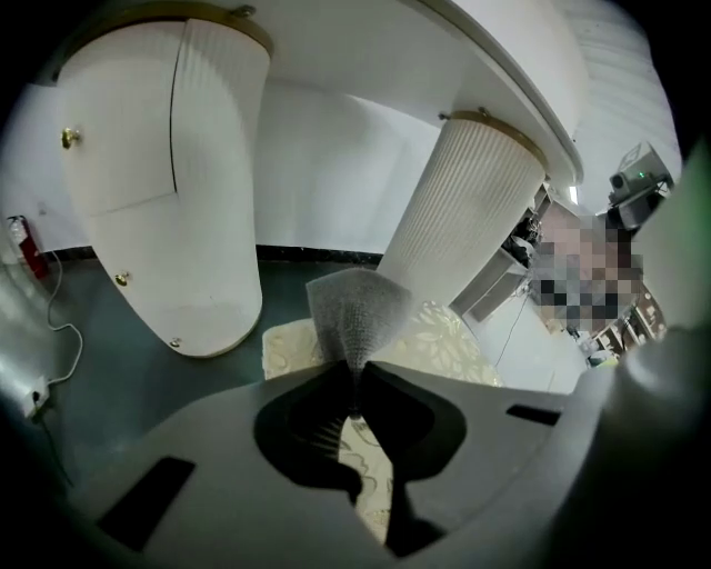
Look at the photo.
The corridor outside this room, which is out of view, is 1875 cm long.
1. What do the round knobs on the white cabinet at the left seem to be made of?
They seem to be made of shiny, brass-coloured metal.
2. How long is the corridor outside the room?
The corridor is 1875 cm long.
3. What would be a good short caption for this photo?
Gripper holding grey mesh-like material near white cabinets
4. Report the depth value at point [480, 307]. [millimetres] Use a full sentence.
Point [480, 307] lies at roughly 1341 mm from the camera.
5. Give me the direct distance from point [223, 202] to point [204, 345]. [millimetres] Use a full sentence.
From point [223, 202] to point [204, 345] it is 355 mm.
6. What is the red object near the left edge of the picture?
It looks like a fire extinguisher standing by the wall.
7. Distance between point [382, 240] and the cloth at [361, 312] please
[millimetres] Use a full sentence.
In the real scene, point [382, 240] and the cloth at [361, 312] are separated by 797 mm, point to point.
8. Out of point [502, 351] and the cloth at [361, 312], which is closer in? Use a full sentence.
Comparing point [502, 351] with the cloth at [361, 312], the nearer to the camera is the cloth at [361, 312].
